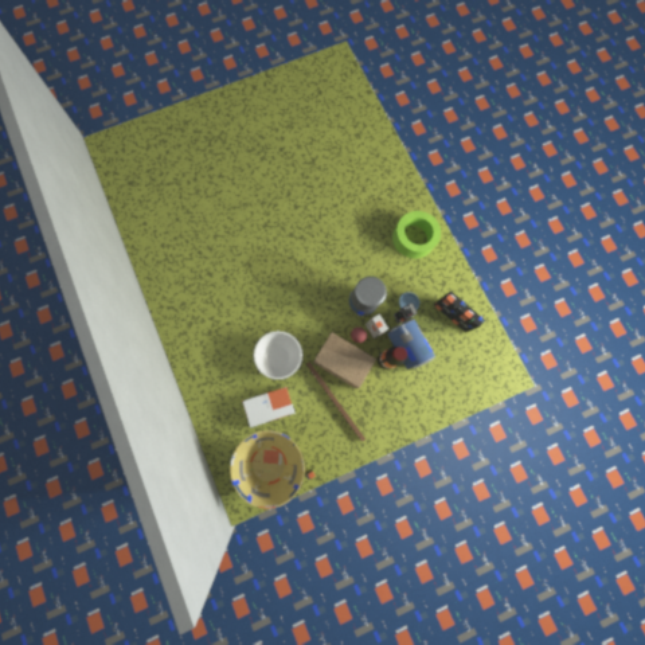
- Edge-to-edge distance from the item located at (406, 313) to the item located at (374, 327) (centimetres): 5.2
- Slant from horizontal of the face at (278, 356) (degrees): 0
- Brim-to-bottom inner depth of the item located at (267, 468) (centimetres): 7.8
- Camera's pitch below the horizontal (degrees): 77
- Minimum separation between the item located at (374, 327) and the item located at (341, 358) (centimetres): 5.4
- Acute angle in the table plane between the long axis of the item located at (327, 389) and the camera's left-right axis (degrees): 53
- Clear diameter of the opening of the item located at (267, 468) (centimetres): 16.1
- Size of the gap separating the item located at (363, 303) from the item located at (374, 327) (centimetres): 1.9
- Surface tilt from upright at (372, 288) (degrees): 90
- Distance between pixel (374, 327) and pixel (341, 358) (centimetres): 11.0
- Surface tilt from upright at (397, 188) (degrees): 90
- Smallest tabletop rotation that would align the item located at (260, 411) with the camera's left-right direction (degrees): 19
